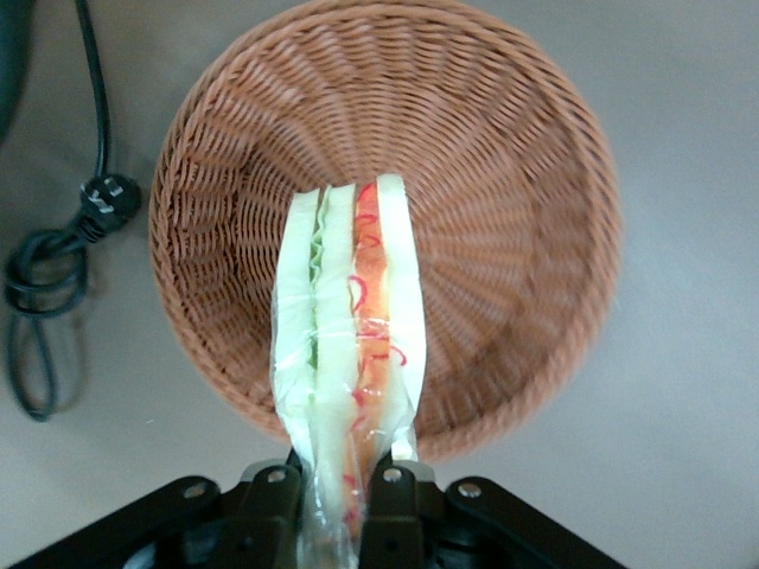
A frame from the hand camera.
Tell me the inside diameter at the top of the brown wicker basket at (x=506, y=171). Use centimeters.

27.4

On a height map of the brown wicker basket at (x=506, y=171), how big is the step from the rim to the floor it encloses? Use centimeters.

4.3

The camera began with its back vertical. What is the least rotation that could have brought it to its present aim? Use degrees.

78

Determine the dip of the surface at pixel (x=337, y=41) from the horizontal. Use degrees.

59

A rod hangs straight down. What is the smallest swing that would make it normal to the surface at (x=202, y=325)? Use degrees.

58

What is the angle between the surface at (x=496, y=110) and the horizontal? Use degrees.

60

